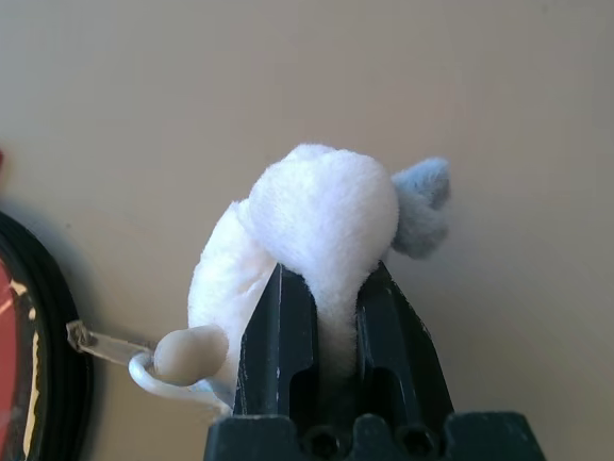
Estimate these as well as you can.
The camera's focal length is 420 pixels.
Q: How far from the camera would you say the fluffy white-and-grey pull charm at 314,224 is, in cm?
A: about 10.5 centimetres
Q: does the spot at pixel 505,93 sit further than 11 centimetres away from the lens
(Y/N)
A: Y
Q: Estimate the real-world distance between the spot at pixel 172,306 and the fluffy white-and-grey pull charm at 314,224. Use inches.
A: about 3.4 inches
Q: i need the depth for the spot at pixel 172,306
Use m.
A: about 0.164 metres
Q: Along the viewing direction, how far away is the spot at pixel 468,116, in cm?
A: about 19.1 centimetres
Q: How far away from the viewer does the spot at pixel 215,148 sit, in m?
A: about 0.183 metres
